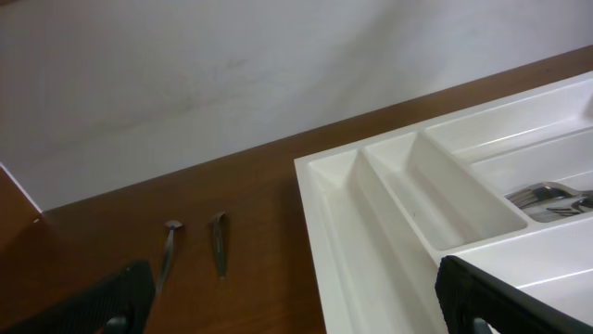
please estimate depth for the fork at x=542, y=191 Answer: ~12.3 inches
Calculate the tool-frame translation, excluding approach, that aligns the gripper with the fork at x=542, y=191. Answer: right 10.1 inches and down 3.5 inches
